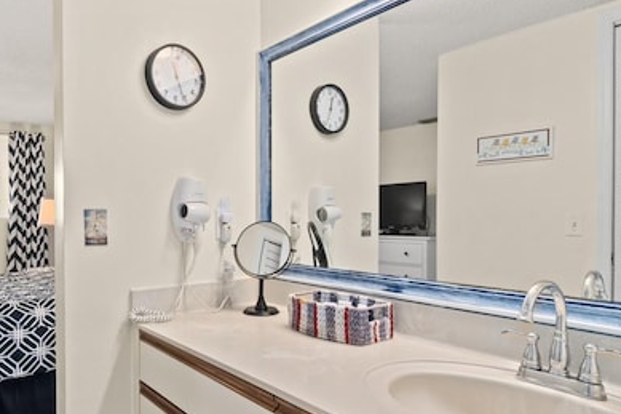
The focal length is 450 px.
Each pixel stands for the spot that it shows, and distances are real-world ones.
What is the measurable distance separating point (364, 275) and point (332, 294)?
0.52 feet

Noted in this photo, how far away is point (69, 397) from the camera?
140 centimetres

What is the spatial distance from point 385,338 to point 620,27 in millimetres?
968

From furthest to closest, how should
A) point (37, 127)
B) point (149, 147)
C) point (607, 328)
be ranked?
point (37, 127)
point (149, 147)
point (607, 328)

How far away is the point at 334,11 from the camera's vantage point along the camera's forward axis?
69.0 inches

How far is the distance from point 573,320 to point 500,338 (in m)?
0.18

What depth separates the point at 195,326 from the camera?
4.88 feet

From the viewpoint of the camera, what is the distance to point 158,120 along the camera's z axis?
1.67 meters

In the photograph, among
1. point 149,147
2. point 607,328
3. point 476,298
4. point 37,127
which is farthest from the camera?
point 37,127

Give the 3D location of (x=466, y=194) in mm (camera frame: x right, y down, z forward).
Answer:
(448, -34, 1414)

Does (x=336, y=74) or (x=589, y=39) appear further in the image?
(x=336, y=74)

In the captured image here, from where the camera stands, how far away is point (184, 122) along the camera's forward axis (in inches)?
68.9

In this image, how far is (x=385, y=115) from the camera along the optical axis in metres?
1.61

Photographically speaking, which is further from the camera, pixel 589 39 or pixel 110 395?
pixel 110 395

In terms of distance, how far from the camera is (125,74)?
1.58 metres

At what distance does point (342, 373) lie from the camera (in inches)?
42.7

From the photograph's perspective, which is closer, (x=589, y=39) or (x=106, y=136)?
(x=589, y=39)

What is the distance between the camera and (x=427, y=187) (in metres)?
1.50

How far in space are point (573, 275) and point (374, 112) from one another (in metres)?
0.79

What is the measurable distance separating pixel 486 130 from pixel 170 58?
1.13 meters

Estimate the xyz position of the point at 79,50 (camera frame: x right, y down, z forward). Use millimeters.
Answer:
(-788, -531, 1453)

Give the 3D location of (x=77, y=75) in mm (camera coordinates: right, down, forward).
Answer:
(-794, -445, 1449)

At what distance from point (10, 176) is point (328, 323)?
5.09m
